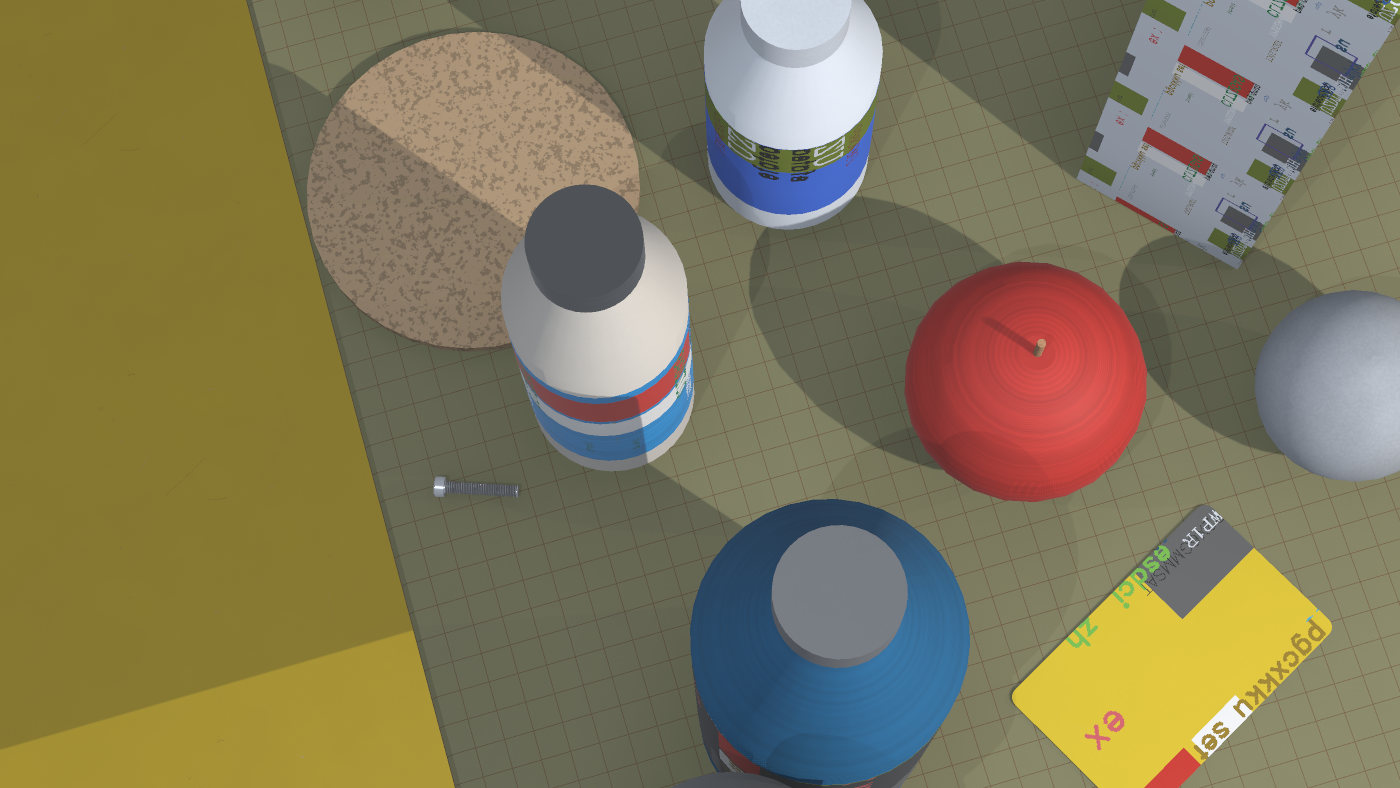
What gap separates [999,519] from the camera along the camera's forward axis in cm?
77.3

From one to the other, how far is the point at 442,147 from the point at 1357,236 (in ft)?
0.947

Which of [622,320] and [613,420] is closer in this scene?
[622,320]

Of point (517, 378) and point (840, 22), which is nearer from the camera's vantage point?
point (840, 22)

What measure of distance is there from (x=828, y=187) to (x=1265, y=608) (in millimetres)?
183

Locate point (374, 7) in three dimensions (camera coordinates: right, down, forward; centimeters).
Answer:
(-10.5, -12.5, 81.7)

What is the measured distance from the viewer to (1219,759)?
0.754 m

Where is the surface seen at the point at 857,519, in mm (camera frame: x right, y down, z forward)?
(38, 30, 612)

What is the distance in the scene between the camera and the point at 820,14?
682 mm

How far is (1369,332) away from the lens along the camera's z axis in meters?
0.728

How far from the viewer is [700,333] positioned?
789mm

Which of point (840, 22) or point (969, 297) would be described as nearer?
point (840, 22)

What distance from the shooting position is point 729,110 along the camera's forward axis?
0.716m

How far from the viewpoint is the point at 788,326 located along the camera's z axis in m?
0.789

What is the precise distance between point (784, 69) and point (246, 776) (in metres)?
0.831

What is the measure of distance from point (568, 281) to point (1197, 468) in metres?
0.239

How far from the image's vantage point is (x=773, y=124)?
2.335ft
